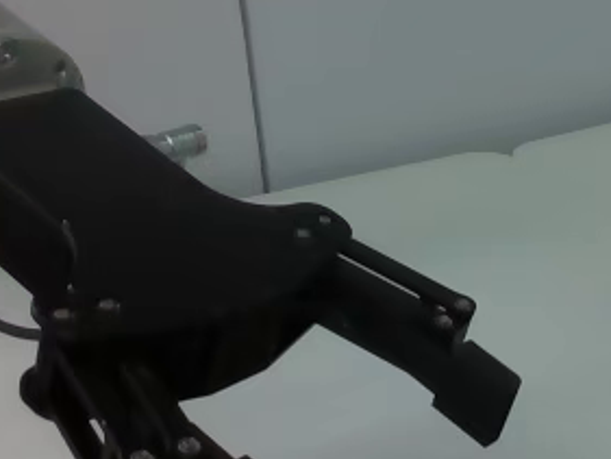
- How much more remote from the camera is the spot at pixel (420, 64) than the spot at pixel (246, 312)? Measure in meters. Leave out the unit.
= 0.539
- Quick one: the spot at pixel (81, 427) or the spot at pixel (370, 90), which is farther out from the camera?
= spot at pixel (370, 90)
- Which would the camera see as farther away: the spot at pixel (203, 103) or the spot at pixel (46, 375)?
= spot at pixel (203, 103)
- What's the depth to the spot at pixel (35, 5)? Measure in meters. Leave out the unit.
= 0.793
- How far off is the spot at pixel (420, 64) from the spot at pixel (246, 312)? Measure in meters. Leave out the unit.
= 0.563
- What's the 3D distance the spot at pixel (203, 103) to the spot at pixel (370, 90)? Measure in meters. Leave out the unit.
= 0.111
